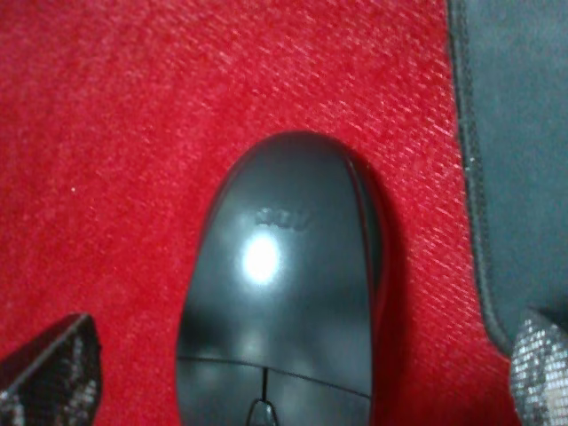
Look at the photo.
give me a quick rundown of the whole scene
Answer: A dark computer mouse lies on a red fabric surface, with a bright glare spot on its back. To the right is a flat dark grey item with a stitched edge and a rounded corner. Textured gripper fingertips poke in at the lower left and lower right.
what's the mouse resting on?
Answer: The mouse is resting on a red, fuzzy-looking fabric surface.
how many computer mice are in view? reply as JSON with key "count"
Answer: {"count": 1}
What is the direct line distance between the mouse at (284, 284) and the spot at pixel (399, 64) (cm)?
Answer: 6.7 cm
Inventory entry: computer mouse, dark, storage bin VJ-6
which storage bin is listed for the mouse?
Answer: The mouse is listed under storage bin VJ-6.
